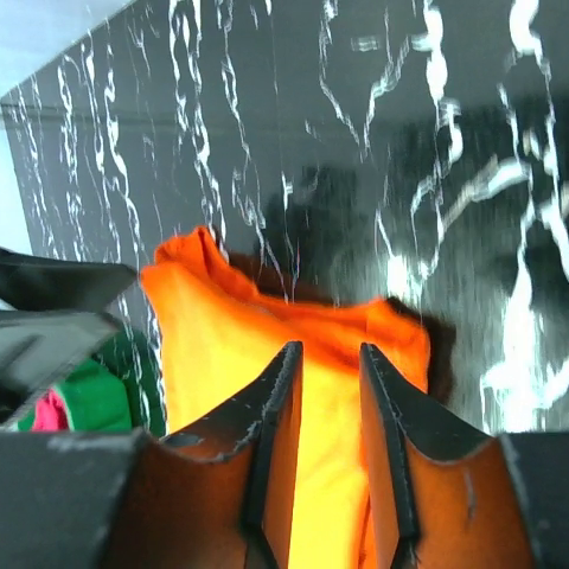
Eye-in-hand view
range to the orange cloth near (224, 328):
25.7cm
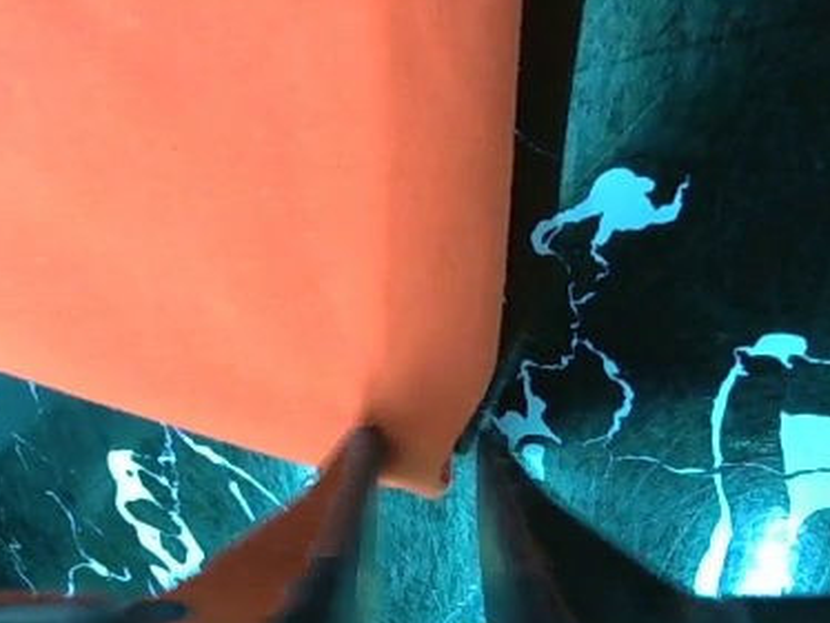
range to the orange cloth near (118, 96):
12.8cm
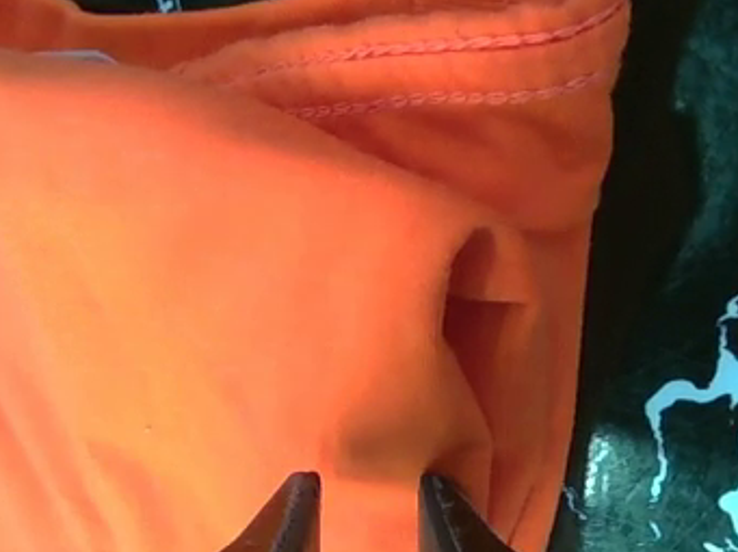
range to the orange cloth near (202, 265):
14.5cm
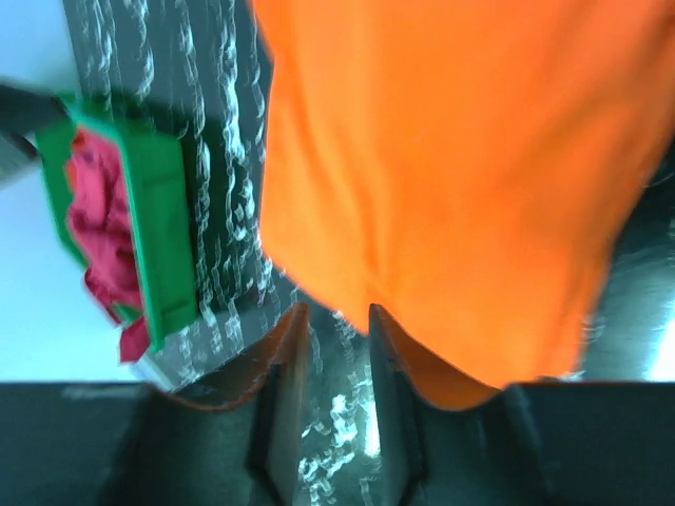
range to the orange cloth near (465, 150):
17.3cm
